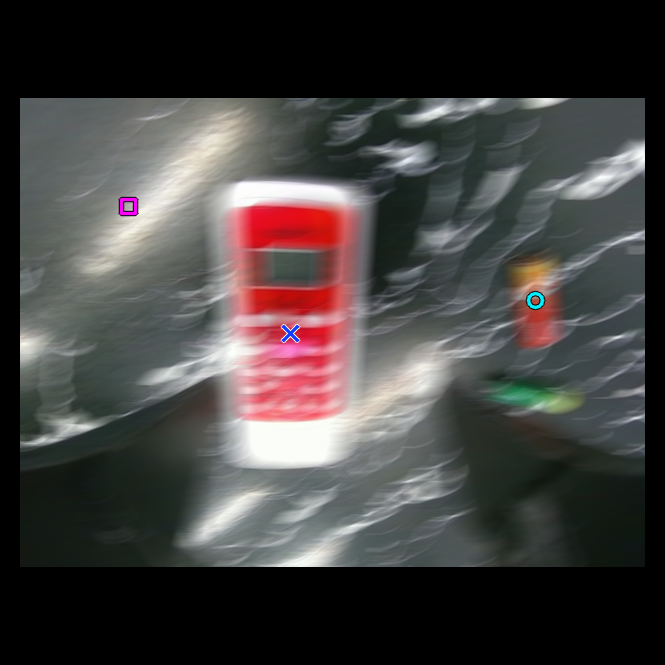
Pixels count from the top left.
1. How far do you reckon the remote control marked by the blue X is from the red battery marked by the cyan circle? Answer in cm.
11.1 cm
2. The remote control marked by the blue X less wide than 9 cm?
yes
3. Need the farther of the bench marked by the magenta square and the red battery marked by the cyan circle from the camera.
the red battery
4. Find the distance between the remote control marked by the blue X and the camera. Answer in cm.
15.9 cm
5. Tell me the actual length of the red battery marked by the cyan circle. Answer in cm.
4.5 cm
